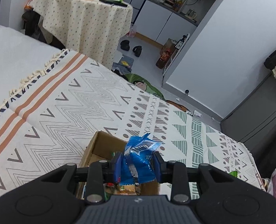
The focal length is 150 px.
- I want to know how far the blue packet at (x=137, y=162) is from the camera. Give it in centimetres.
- approx. 13.0 centimeters
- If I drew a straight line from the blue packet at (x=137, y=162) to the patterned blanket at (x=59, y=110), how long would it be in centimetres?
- approx. 36.3 centimeters
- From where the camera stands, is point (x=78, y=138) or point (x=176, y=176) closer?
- point (x=176, y=176)
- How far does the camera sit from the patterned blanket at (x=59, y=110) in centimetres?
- approx. 40.2 centimeters
